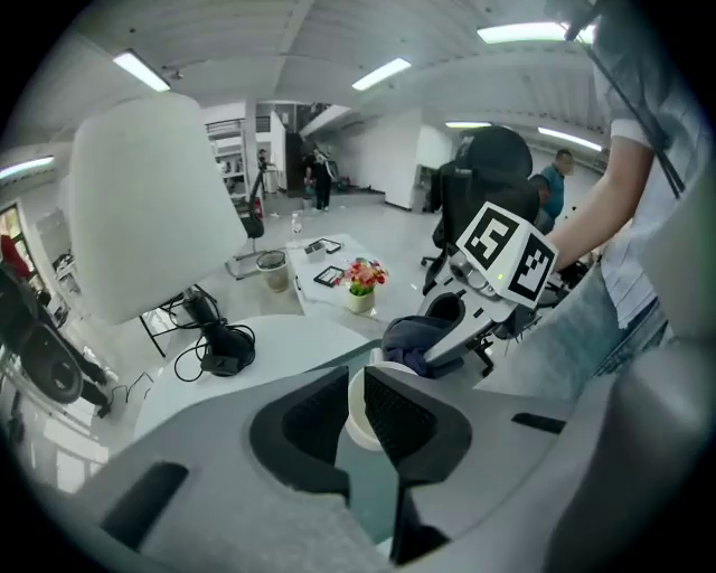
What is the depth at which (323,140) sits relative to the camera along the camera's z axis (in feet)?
15.00

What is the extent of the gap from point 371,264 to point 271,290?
107.4 centimetres

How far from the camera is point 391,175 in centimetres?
412.0

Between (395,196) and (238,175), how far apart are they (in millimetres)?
3772

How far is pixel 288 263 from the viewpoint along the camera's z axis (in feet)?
4.59

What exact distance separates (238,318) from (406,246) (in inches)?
90.09

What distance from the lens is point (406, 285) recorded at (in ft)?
2.74

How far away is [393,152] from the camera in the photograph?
12.312 ft

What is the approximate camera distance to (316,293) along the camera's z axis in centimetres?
74.8

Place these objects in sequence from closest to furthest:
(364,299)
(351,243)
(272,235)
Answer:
(364,299), (351,243), (272,235)

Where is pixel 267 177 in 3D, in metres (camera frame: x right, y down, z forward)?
(-2.309, -2.773, 3.643)

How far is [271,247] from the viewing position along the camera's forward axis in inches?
85.72

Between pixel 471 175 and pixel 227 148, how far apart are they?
3884mm

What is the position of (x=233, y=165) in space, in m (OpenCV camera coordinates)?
(-2.307, -2.227, 2.332)

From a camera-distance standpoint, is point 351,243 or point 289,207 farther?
point 289,207

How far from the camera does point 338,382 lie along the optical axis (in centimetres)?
8.9

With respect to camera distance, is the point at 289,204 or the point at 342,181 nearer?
the point at 289,204

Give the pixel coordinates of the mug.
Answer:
(360, 417)
